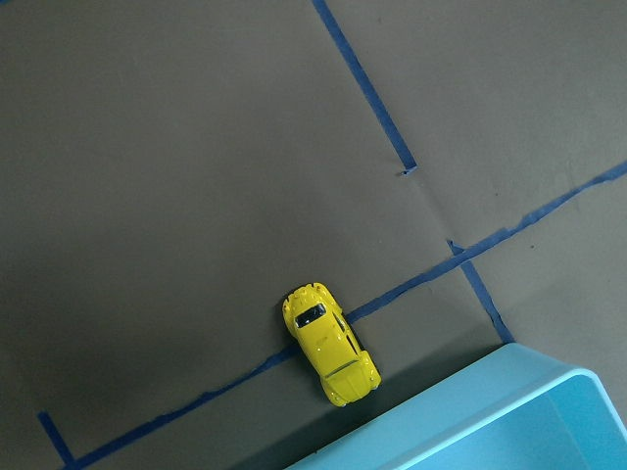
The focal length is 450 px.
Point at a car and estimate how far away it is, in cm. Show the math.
Pixel: (314, 318)
Edge pixels: (298, 289), (361, 397)
Size in the image = sqrt((361 - 298)^2 + (397 - 289)^2) = 125 px
Real size ≈ 10.5 cm
Depth = focal length * real size / size in the image = 450 * 10.5 / 125 = 37.8 cm
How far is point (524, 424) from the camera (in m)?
0.395
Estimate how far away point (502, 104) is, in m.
0.388
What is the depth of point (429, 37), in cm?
38.6
